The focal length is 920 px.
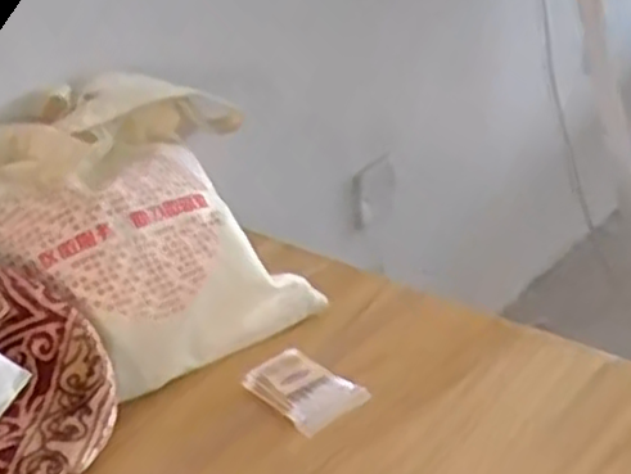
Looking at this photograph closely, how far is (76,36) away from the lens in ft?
5.556

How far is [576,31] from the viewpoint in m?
1.313

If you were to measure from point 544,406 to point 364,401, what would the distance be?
138mm

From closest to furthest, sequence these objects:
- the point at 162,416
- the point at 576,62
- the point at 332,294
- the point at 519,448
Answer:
the point at 519,448 < the point at 162,416 < the point at 332,294 < the point at 576,62

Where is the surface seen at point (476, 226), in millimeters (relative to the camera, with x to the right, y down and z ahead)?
(291, -18, 1668)

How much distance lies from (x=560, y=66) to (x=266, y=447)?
87.8cm

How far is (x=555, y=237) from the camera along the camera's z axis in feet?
5.288

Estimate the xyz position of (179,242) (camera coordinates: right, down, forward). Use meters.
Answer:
(-0.116, 0.005, 0.789)

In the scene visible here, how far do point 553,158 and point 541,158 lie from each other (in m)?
0.021

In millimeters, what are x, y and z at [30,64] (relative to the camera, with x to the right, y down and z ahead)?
(-529, -319, 1727)

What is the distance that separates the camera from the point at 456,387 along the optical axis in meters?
0.721

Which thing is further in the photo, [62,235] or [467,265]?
[467,265]

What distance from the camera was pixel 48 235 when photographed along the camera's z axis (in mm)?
755

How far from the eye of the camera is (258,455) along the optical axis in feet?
2.264

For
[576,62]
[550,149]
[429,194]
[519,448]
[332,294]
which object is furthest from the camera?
[429,194]

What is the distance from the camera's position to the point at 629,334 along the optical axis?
1634 millimetres

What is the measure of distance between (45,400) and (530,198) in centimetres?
107.1

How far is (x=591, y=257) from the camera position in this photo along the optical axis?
5.250 feet

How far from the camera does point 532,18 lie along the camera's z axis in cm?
132.4

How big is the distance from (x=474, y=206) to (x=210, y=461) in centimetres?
103.9

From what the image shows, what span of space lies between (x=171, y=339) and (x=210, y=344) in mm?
36

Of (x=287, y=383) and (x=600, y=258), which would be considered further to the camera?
(x=600, y=258)

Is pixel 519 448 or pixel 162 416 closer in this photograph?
pixel 519 448
